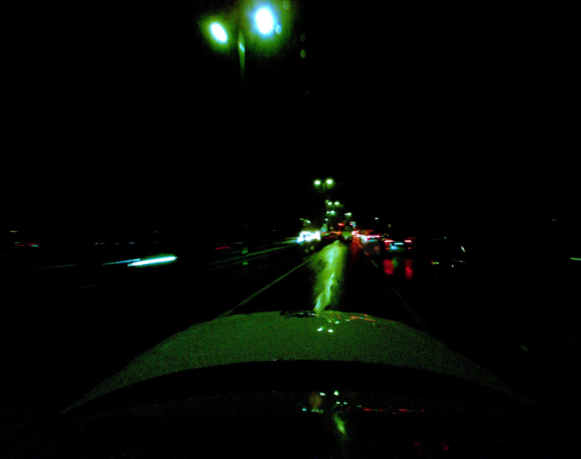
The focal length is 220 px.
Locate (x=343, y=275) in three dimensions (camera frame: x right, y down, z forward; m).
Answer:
(1.70, 1.62, 7.49)

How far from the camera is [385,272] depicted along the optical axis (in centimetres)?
800

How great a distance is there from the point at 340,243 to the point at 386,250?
20152 mm

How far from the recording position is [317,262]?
10844mm

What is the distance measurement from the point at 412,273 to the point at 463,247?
12.6 feet

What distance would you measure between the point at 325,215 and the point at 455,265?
33.2 meters

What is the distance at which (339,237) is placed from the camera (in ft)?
116

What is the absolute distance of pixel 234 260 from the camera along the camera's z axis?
798 cm

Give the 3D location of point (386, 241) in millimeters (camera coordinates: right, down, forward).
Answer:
(6121, 899, 14386)

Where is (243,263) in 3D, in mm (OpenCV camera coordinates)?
(-2146, 1476, 9100)

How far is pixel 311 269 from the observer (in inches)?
341

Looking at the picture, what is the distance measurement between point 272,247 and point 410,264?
22.0 ft

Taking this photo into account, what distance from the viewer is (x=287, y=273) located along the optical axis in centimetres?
805

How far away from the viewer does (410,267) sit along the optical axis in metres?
9.13

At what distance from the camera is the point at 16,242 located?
69.2 ft

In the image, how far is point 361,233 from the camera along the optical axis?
41928mm

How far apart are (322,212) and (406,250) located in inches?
902

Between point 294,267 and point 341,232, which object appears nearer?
point 294,267

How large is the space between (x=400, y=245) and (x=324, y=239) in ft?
67.1
